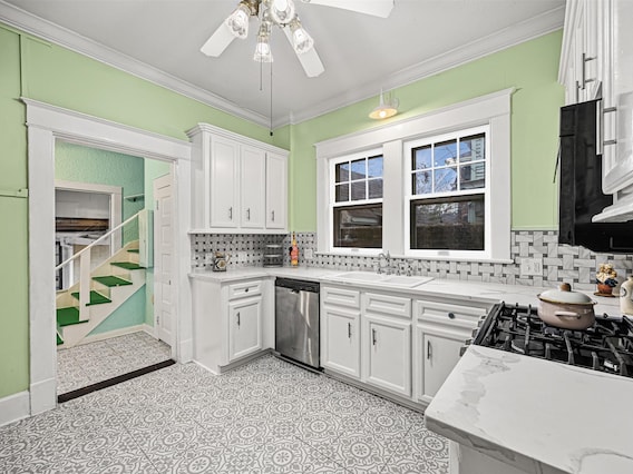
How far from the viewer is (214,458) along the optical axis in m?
1.75

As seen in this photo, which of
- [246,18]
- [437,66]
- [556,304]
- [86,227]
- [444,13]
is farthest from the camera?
[86,227]

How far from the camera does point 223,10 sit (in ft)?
6.83

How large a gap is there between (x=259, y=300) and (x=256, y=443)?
140cm

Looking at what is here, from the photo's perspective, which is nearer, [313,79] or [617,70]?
[617,70]

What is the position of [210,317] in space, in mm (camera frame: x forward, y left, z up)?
(2916, 1037, -788)

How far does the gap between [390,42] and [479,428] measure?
8.88ft

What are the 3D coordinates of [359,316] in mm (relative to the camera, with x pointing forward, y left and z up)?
(2496, -361, -669)

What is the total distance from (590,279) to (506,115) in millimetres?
1342

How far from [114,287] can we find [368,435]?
3.67 m

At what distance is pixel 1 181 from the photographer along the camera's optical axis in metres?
2.08

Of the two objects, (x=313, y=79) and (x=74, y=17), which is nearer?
(x=74, y=17)

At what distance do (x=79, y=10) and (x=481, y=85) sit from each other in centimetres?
308

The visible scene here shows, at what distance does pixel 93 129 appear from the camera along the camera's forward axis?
8.03 feet

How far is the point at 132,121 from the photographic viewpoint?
2.72 meters

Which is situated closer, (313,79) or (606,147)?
(606,147)

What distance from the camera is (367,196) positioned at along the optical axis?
3332 mm

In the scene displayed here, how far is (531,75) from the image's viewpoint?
2243 millimetres

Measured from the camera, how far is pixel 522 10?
6.87ft

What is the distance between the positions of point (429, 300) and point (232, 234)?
2273 millimetres

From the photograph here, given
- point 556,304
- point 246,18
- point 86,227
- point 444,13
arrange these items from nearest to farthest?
1. point 556,304
2. point 246,18
3. point 444,13
4. point 86,227

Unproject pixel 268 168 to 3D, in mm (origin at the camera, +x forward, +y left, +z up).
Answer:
(3583, 581, 822)

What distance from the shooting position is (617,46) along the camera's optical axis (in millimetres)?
726
